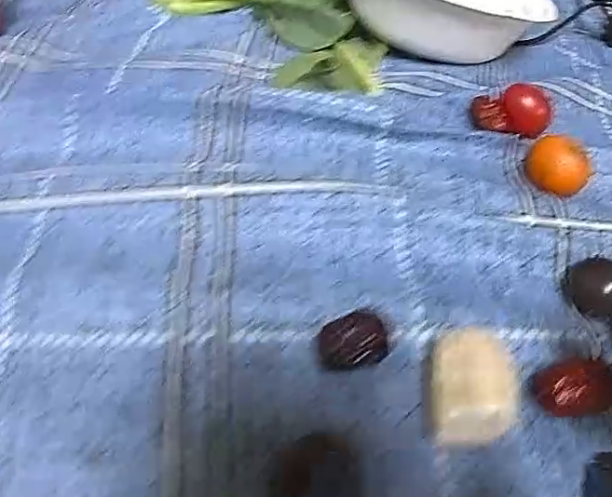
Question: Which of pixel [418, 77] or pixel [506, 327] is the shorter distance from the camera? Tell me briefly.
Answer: Pixel [506, 327] is nearer.

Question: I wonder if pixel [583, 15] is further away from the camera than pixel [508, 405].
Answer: Yes.

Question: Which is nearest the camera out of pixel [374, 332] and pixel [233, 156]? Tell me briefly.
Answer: It's pixel [374, 332].

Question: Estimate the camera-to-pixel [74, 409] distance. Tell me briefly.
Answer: The camera is 17.5 cm from pixel [74, 409].

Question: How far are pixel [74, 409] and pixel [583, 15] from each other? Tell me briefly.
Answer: They're about 52.9 cm apart.

